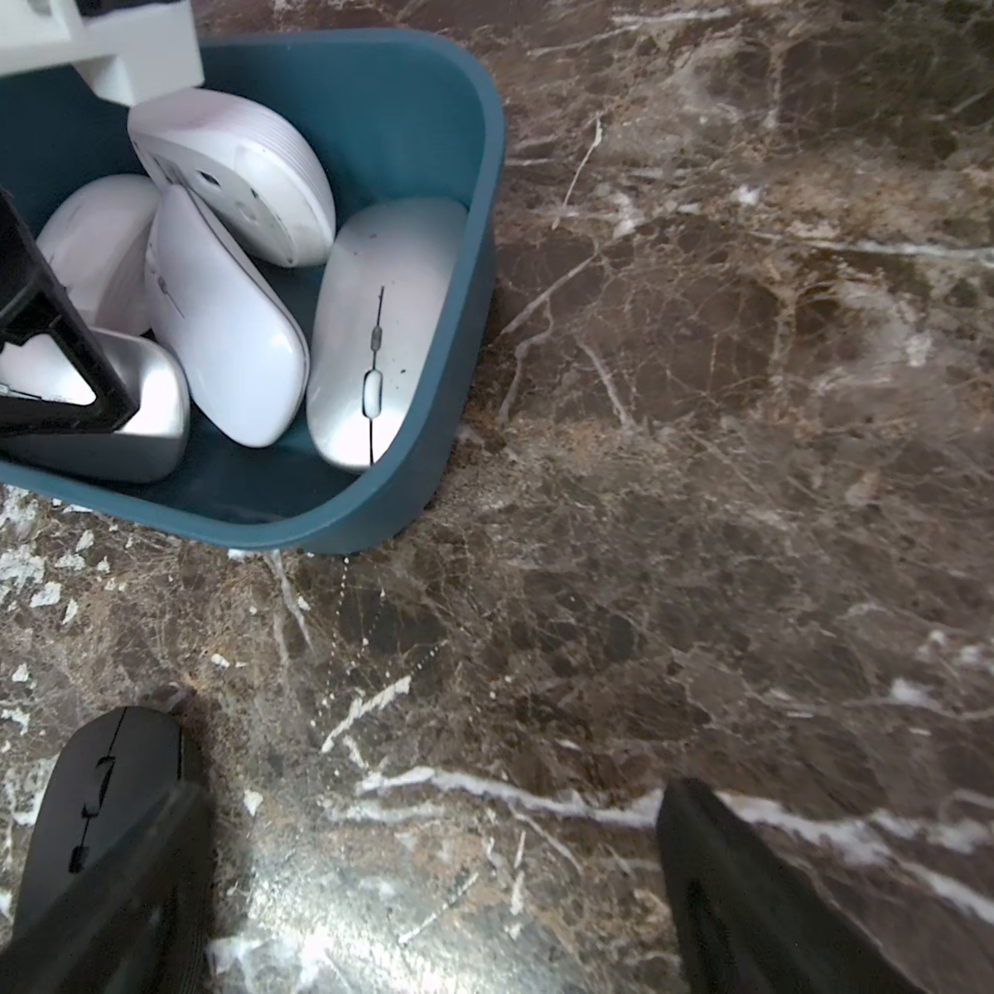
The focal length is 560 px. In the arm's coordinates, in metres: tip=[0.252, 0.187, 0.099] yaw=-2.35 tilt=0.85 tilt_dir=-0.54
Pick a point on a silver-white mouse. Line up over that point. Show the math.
Silver-white mouse: pixel (396, 246)
Spot straight below the gripper: (500, 772)
Error right in the image: about -0.028 m
Error up in the image: about 0.169 m
Image right, in the arm's axes = (cos(yaw), sin(yaw)) = (cos(-2.35), sin(-2.35)) = (-0.703, -0.711)
Image up, in the arm's axes = (-sin(yaw), cos(yaw)) = (0.711, -0.703)
Move = error right * image right + error up * image up = -0.028 * (-0.703, -0.711) + 0.169 * (0.711, -0.703) = (0.140, -0.099) m
Target = tip + move = (0.252, 0.187) + (0.140, -0.099) = (0.392, 0.088) m
Distance to move = sqrt(0.140^2 + (-0.099)^2) = 0.171 m
Already lined up (within 0.02 m)? 0.171 >= 0.02, so no
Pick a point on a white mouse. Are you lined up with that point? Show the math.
White mouse: pixel (230, 333)
Spot straight below the gripper: (500, 772)
Error right in the image: about -0.092 m
Error up in the image: about 0.141 m
Image right, in the arm's axes = (cos(yaw), sin(yaw)) = (cos(-2.35), sin(-2.35)) = (-0.703, -0.711)
Image up, in the arm's axes = (-sin(yaw), cos(yaw)) = (0.711, -0.703)
Move = error right * image right + error up * image up = -0.092 * (-0.703, -0.711) + 0.141 * (0.711, -0.703) = (0.165, -0.034) m
Target = tip + move = (0.252, 0.187) + (0.165, -0.034) = (0.417, 0.153) m
Distance to move = sqrt(0.165^2 + (-0.034)^2) = 0.168 m
Lined up (within 0.02 m)? 0.168 >= 0.02, so no
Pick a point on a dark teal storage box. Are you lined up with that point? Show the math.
Dark teal storage box: pixel (391, 98)
Spot straight below the gripper: (500, 772)
Error right in the image: about -0.023 m
Error up in the image: about 0.207 m
Image right, in the arm's axes = (cos(yaw), sin(yaw)) = (cos(-2.35), sin(-2.35)) = (-0.703, -0.711)
Image up, in the arm's axes = (-sin(yaw), cos(yaw)) = (0.711, -0.703)
Move = error right * image right + error up * image up = -0.023 * (-0.703, -0.711) + 0.207 * (0.711, -0.703) = (0.163, -0.129) m
Target = tip + move = (0.252, 0.187) + (0.163, -0.129) = (0.415, 0.058) m
Distance to move = sqrt(0.163^2 + (-0.129)^2) = 0.208 m
Lined up (within 0.02 m)? 0.208 >= 0.02, so no
